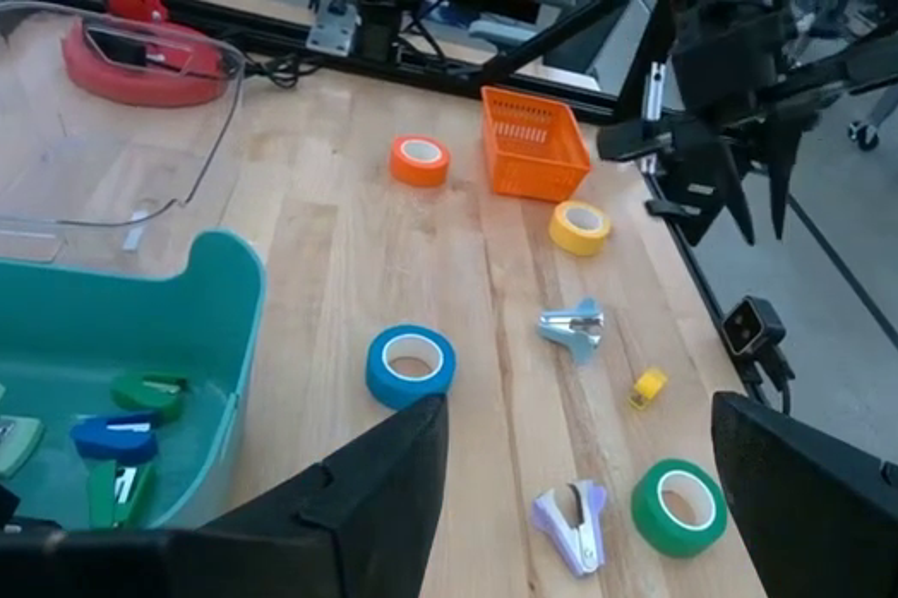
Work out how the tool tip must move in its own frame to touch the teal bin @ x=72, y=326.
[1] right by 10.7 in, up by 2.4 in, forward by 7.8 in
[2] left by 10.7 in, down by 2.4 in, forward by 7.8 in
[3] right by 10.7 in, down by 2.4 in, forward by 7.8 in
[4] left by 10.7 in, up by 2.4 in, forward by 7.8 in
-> [2]
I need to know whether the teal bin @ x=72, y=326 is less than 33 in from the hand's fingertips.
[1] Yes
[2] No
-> [1]
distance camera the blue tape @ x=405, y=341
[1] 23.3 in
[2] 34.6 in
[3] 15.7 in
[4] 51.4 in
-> [3]
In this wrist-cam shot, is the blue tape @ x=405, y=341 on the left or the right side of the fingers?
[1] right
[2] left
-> [2]
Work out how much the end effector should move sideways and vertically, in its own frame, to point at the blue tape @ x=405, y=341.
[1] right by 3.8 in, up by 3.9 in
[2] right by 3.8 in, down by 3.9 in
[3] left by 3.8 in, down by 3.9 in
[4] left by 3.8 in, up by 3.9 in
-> [3]
